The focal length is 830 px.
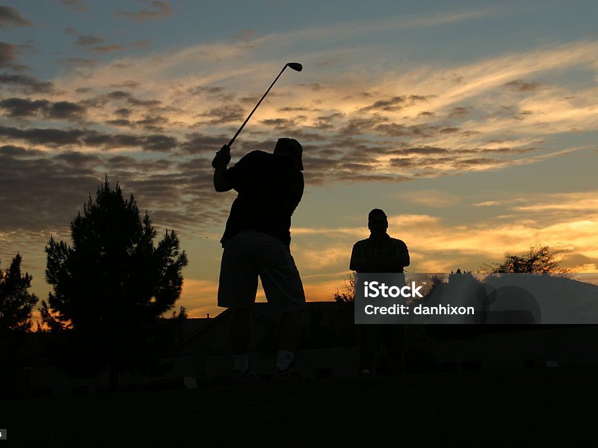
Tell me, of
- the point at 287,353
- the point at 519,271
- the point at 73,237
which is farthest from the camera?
the point at 519,271

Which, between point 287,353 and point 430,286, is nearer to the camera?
point 287,353

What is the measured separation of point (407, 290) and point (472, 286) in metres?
37.5

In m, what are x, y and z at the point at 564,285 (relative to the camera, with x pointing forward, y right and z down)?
(53.18, 16.90, 3.89)

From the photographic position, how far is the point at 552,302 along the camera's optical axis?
49.8 meters

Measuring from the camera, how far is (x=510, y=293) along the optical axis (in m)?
48.2

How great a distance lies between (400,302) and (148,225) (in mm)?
38656

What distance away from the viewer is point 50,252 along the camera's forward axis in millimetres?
45088

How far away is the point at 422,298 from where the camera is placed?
169ft

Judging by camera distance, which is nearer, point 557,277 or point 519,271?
point 557,277

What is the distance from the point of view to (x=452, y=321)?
48488 millimetres

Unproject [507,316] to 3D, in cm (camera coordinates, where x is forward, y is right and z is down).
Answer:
(4636, 1161, 514)

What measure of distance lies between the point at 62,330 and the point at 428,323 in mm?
21073

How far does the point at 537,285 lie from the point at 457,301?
653cm

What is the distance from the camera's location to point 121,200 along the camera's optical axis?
4688 centimetres

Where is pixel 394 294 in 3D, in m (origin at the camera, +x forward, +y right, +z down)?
(11.93, 1.36, 1.01)

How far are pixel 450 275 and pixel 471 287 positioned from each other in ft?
8.06

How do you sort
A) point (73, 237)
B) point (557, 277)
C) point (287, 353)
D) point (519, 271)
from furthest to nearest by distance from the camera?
1. point (519, 271)
2. point (557, 277)
3. point (73, 237)
4. point (287, 353)

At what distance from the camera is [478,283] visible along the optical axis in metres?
52.0

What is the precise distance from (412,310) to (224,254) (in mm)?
37396

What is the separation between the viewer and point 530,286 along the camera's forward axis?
174 ft

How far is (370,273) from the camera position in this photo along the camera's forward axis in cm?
1043

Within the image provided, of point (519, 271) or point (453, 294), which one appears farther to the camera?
point (519, 271)
